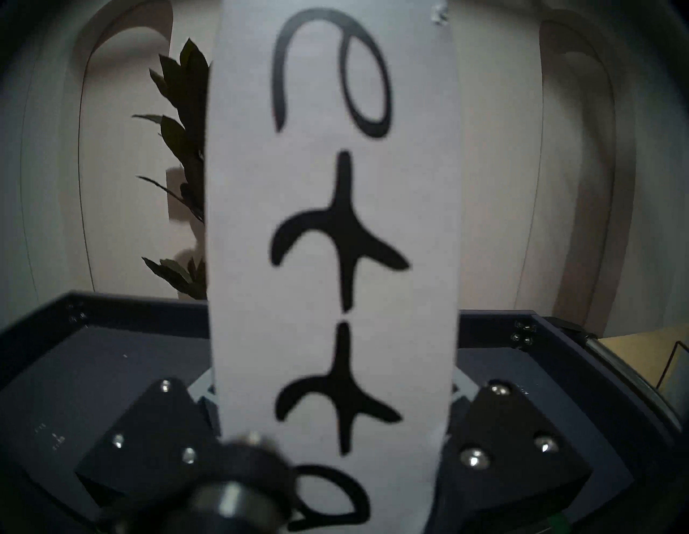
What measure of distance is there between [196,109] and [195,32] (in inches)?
23.11

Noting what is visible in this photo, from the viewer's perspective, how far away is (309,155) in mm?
53

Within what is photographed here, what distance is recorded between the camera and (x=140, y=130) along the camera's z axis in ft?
4.076

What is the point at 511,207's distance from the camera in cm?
117.7

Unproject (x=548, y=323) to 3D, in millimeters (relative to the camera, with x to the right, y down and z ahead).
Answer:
(263, 72, 292)

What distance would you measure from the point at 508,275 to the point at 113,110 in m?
2.351

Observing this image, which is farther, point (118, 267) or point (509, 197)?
point (118, 267)

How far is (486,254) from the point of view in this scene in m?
1.244

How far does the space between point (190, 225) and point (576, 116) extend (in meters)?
2.208

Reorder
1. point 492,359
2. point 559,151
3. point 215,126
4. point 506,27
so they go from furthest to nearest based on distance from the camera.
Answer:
1. point 559,151
2. point 506,27
3. point 492,359
4. point 215,126

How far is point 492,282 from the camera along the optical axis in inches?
50.42

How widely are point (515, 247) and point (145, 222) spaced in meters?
1.991

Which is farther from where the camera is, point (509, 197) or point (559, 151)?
point (559, 151)

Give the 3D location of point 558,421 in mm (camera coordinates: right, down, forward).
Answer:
(215, 152, 206)

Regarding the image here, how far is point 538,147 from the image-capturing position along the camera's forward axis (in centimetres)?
109.5

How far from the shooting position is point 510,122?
1.072 meters

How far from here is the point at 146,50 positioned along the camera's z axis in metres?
1.122

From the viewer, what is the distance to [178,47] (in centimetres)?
98.5

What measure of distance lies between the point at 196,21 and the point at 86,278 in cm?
163.3

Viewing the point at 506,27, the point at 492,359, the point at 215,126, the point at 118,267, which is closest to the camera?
the point at 215,126

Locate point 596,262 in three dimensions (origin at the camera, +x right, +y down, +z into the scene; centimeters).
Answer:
(168.6, -1.6, 141.9)

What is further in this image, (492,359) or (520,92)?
(520,92)

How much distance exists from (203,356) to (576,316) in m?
2.169
